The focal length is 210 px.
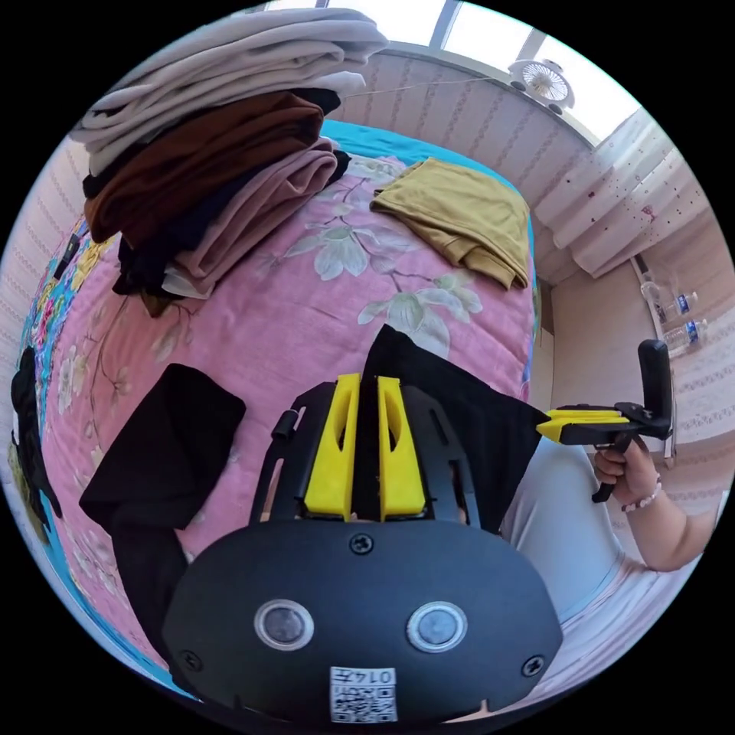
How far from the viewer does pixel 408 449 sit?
0.257 feet

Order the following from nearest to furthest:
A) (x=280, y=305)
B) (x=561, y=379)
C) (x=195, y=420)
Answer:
(x=195, y=420) < (x=280, y=305) < (x=561, y=379)

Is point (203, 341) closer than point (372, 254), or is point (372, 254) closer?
point (203, 341)

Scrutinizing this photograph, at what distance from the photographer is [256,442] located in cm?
18.0

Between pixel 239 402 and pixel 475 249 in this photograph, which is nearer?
pixel 239 402

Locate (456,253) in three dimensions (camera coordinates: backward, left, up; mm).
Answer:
(-245, -113, 161)

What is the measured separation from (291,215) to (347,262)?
13.5 centimetres

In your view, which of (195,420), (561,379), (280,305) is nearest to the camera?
(195,420)

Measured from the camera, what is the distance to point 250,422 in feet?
0.604

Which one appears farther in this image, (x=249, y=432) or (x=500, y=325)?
(x=500, y=325)

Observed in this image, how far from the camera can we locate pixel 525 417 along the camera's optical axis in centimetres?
21.7

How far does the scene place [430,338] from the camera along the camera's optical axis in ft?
0.744

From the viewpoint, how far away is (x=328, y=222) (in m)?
0.256

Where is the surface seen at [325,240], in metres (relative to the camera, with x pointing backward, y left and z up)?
(-0.245, 0.060, 0.176)

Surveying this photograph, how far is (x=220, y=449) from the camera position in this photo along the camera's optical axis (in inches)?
6.66

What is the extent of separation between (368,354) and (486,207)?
1.114 feet

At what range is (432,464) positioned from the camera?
0.237 feet

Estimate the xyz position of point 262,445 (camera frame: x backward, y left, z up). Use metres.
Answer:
(-0.180, 0.101, -0.065)

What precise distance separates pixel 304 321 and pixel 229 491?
189mm

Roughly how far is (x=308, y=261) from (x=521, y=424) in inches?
12.60

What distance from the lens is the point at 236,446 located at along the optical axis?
17.6 centimetres

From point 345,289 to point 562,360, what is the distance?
4.633ft

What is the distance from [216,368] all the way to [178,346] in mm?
73
